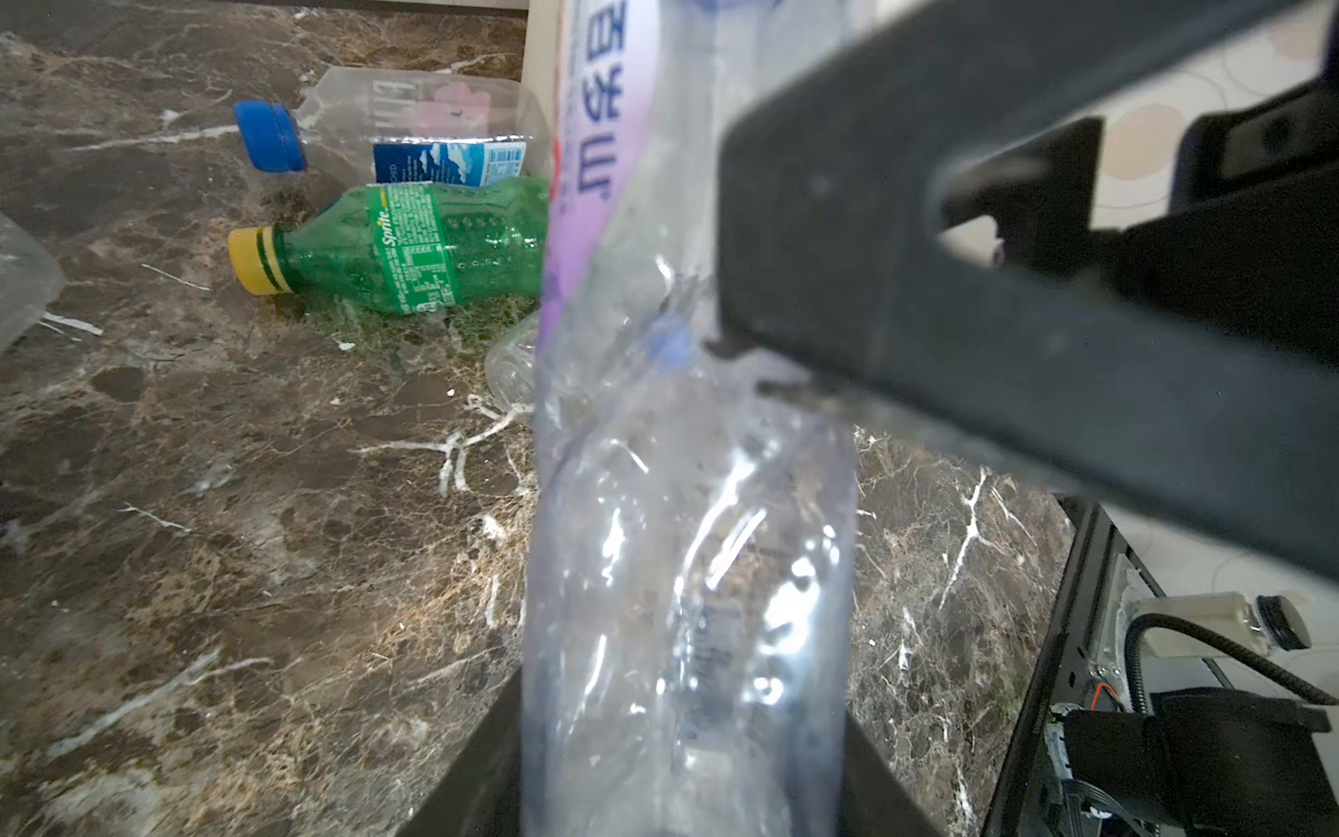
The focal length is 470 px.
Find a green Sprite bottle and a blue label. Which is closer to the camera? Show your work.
Green Sprite bottle: at (411, 248), depth ≈ 23.4 cm
Blue label: at (467, 164), depth ≈ 29.0 cm
Comparison: 23.4 < 29.0
Answer: green Sprite bottle
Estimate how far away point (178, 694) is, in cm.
18.0
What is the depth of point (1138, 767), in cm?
31.6
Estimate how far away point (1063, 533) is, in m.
0.509
